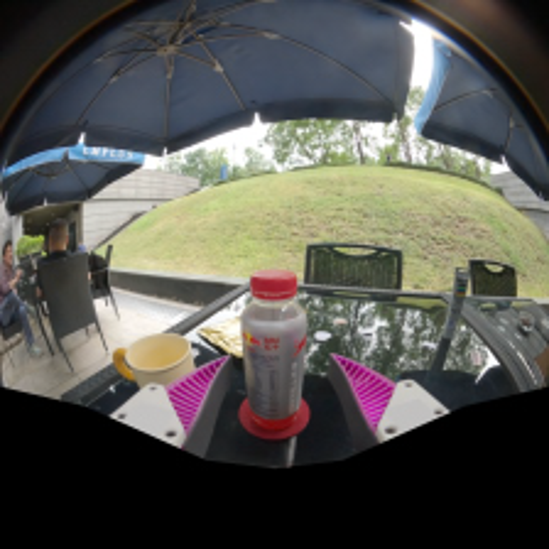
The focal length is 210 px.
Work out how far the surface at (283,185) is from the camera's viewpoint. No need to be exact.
The surface at (283,185) is at a depth of 458 cm.

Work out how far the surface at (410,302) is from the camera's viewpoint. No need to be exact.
The surface at (410,302) is at a depth of 59 cm.

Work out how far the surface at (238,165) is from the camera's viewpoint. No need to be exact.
The surface at (238,165) is at a depth of 504 cm.

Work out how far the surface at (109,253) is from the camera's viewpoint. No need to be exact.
The surface at (109,253) is at a depth of 189 cm.

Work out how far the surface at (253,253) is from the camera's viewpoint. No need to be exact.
The surface at (253,253) is at a depth of 342 cm.

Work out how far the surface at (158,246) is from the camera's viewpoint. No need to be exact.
The surface at (158,246) is at a depth of 429 cm.

